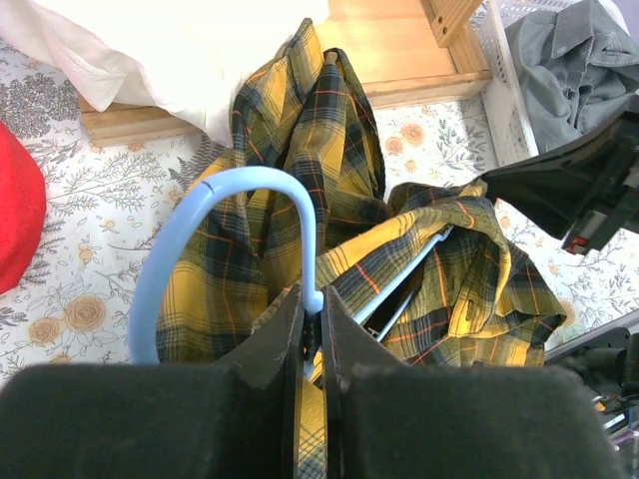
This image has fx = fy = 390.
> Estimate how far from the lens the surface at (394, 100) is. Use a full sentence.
By my estimate, the surface at (394, 100) is 572 mm from the camera.
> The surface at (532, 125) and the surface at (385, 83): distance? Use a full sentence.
In the real scene, the surface at (532, 125) and the surface at (385, 83) are separated by 204 mm, point to point.
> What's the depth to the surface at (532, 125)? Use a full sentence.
From the lens, the surface at (532, 125) is about 511 mm away.
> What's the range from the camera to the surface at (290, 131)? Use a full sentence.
Relative to the camera, the surface at (290, 131) sits at a depth of 444 mm.
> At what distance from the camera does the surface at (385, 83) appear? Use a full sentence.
From the lens, the surface at (385, 83) is about 538 mm away.
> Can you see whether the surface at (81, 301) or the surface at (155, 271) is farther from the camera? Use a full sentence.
Of the surface at (81, 301) and the surface at (155, 271), the more distant from the viewpoint is the surface at (81, 301).
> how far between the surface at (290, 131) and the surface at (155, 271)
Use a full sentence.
A straight line from the surface at (290, 131) to the surface at (155, 271) would be 393 mm long.
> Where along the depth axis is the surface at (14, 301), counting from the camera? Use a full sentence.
The distance between the camera and the surface at (14, 301) comes out to 402 mm.
